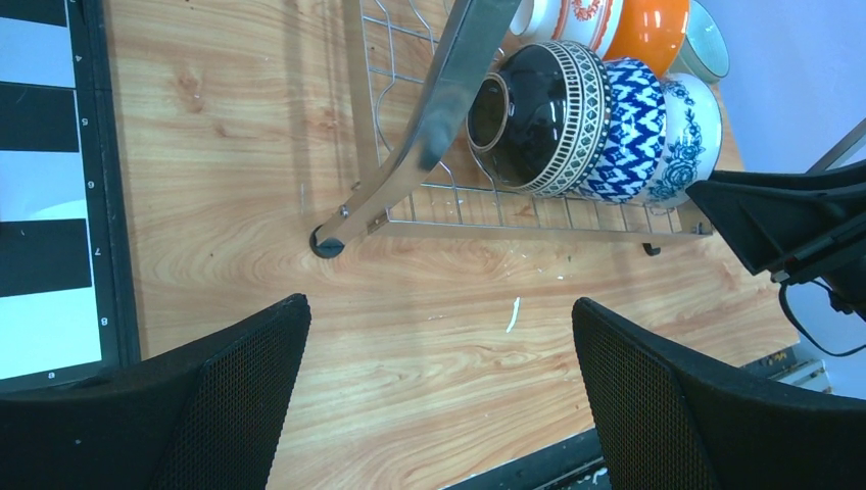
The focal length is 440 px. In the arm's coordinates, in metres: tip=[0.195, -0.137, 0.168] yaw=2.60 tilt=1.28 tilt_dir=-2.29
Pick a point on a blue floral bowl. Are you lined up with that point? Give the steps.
Blue floral bowl: at (615, 181)
Going straight down, the gripper lands at: (307, 351)
Offset right in the image: about 0.182 m
Offset up in the image: about 0.130 m
Image right, in the arm's axes = (cos(yaw), sin(yaw)) = (cos(2.60), sin(2.60)) = (-0.857, 0.516)
Image up, in the arm's axes = (-sin(yaw), cos(yaw)) = (-0.516, -0.857)
Move = offset right * image right + offset up * image up = 0.182 * (-0.857, 0.516) + 0.130 * (-0.516, -0.857) = (-0.223, -0.017) m
New position = tip + move = (0.195, -0.137) + (-0.223, -0.017) = (-0.028, -0.154) m
Length of the move = sqrt((-0.223)^2 + (-0.017)^2) = 0.224 m
Lined up (within 0.02 m)? 0.224 >= 0.02, so no
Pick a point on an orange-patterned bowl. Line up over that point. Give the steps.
Orange-patterned bowl: at (666, 22)
Going straight down, the gripper lands at: (307, 351)
Offset right in the image: about 0.230 m
Offset up in the image: about 0.281 m
Image right, in the arm's axes = (cos(yaw), sin(yaw)) = (cos(2.60), sin(2.60)) = (-0.857, 0.516)
Image up, in the arm's axes = (-sin(yaw), cos(yaw)) = (-0.516, -0.857)
Move = offset right * image right + offset up * image up = 0.230 * (-0.857, 0.516) + 0.281 * (-0.516, -0.857) = (-0.342, -0.122) m
New position = tip + move = (0.195, -0.137) + (-0.342, -0.122) = (-0.147, -0.259) m
Length of the move = sqrt((-0.342)^2 + (-0.122)^2) = 0.363 m
Lined up already (within 0.02 m)? 0.363 >= 0.02, so no
